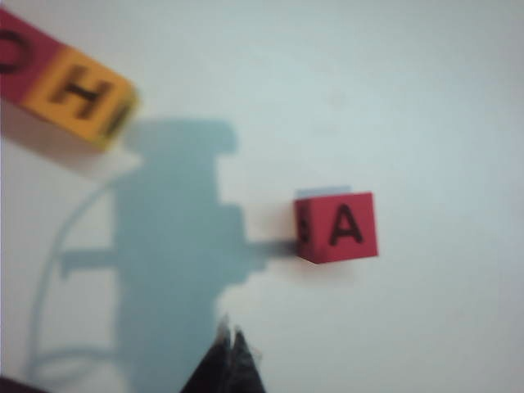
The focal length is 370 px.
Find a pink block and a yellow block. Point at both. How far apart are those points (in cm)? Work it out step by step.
Pink block: at (28, 49), depth: about 23.5 cm
Yellow block: at (77, 94), depth: about 23.8 cm
Difference in the image plane: about 4.1 cm
Depth difference = 23.8 - 23.5 = 0.3 cm
Straight-line distance = sqrt(difference in the image plane^2 + depth difference^2) = sqrt(4.1^2 + 0.3^2) = 4.1 cm
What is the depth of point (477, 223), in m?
0.36
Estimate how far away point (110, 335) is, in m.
0.29
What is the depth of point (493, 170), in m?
0.37
